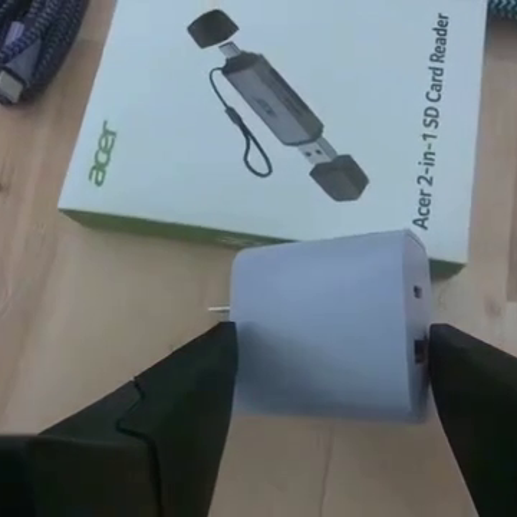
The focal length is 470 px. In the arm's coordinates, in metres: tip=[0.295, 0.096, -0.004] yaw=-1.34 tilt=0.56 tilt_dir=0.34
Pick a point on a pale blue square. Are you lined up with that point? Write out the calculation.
Pale blue square: at (328, 345)
Spot straight below the gripper: (333, 338)
Gap right in the picture: about -0.001 m
Gap up in the picture: about -0.002 m
Picture right, in the arm's axes = (cos(yaw), sin(yaw)) = (cos(-1.34), sin(-1.34)) = (0.229, -0.973)
Picture up, in the arm's axes = (-sin(yaw), cos(yaw)) = (0.973, 0.229)
Move = gap right * picture right + gap up * picture up = -0.001 * (0.229, -0.973) + (-0.002) * (0.973, 0.229) = (-0.002, 0.001) m
Target = tip + move = (0.295, 0.096) + (-0.002, 0.001) = (0.293, 0.097) m
Length of the move = sqrt((-0.002)^2 + 0.001^2) = 0.002 m
Lined up (within 0.02 m)? 0.002 < 0.02, so yes
